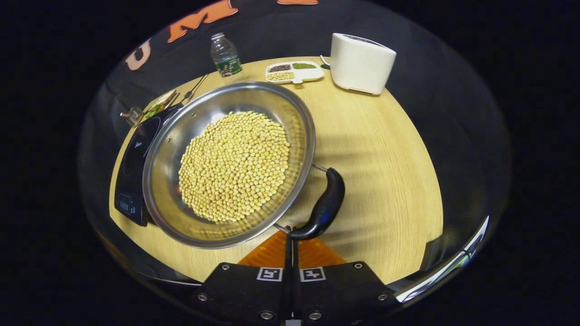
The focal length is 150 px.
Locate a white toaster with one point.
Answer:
(361,62)

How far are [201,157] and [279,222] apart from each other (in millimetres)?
171

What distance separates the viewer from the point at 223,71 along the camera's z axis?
251mm

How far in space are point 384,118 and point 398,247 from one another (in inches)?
10.77

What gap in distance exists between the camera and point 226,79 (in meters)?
0.281

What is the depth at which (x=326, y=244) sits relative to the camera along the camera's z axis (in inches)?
6.14

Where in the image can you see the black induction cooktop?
(133, 158)

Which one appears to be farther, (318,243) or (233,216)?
(233,216)

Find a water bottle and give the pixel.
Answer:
(225, 55)

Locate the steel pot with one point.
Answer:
[299,122]

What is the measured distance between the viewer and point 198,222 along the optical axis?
0.155 m

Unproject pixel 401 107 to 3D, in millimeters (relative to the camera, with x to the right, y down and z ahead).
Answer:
(279, -170, 256)

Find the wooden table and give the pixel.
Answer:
(385, 149)

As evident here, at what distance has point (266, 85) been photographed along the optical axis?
0.195 m

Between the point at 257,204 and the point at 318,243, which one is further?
the point at 257,204

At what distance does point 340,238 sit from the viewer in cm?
15.7

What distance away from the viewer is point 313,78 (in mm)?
296

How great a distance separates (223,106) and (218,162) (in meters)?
0.125

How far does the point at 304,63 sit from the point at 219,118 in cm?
36.0

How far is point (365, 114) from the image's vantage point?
9.75 inches

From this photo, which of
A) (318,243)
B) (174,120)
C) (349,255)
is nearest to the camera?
(318,243)

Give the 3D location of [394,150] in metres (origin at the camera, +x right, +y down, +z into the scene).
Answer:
(0.184, -0.033, 0.207)
